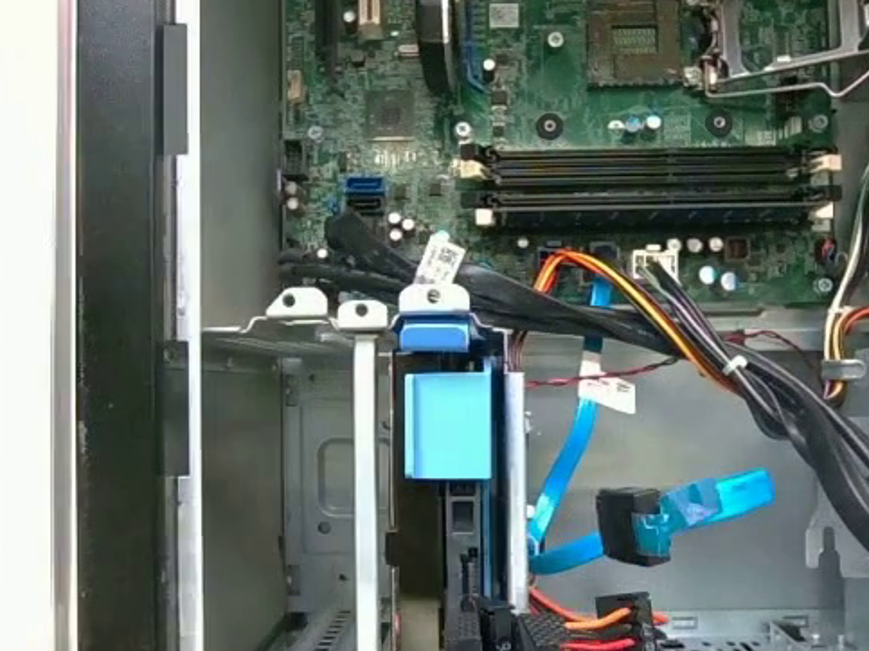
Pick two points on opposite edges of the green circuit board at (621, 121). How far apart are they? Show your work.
Real span ≈ 24.3 cm
Edges: (285, 121), (832, 121)
Span in the image = 832 − 285 = 547 px
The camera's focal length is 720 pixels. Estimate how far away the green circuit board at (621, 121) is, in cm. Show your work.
Depth = focal length × real span ÷ span in the image = 720 × 24.3 ÷ 547 = 32.0 cm
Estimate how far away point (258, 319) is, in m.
0.180
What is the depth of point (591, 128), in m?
0.317
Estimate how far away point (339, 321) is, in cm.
17.7
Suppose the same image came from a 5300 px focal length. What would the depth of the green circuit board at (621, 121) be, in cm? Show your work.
Depth = focal length × real span ÷ span in the image = 5300 × 24.3 ÷ 547 = 235.4 cm
